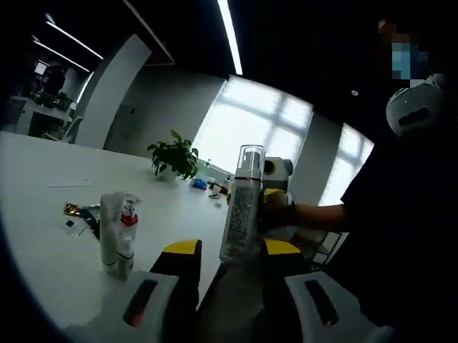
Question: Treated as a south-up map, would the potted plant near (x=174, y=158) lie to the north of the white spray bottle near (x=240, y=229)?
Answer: no

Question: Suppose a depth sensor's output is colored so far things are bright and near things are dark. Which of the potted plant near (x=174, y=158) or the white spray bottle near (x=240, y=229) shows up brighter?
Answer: the potted plant

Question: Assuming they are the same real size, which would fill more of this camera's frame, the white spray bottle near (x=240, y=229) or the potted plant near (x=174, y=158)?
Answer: the white spray bottle

